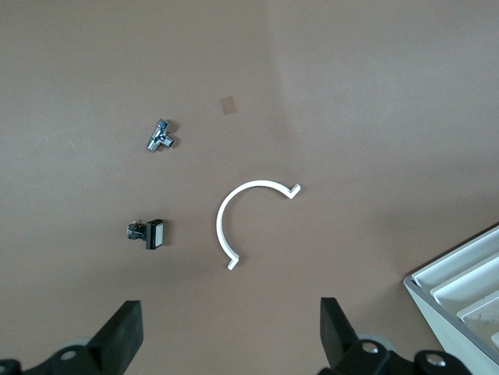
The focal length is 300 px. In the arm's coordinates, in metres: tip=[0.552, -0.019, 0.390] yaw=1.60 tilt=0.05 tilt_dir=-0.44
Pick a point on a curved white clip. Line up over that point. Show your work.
Curved white clip: at (290, 193)
Spot straight below the gripper: (251, 195)
Error right in the picture ≈ 0.069 m
Error up in the picture ≈ 0.006 m
Picture right, in the arm's axes = (cos(yaw), sin(yaw)) = (cos(1.60), sin(1.60)) = (-0.029, 1.000)
Picture up, in the arm's axes = (-sin(yaw), cos(yaw)) = (-1.000, -0.029)
Move = error right * picture right + error up * picture up = 0.069 * (-0.029, 1.000) + 0.006 * (-1.000, -0.029) = (-0.008, 0.069) m
Target = tip + move = (0.552, -0.019) + (-0.008, 0.069) = (0.544, 0.050) m
Distance to move = sqrt((-0.008)^2 + 0.069^2) = 0.069 m
Already lined up (within 0.02 m)? 0.069 >= 0.02, so no
